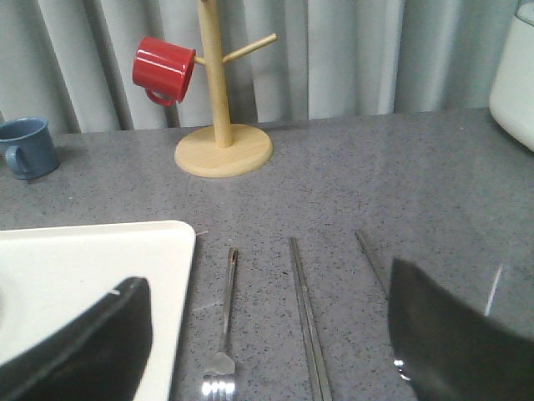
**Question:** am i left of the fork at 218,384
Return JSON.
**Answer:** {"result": false}

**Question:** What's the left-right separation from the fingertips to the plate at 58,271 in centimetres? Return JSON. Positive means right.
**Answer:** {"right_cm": -22.2}

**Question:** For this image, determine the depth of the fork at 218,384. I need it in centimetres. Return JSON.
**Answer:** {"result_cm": 32.5}

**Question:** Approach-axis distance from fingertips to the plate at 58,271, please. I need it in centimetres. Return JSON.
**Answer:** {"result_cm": 27.9}

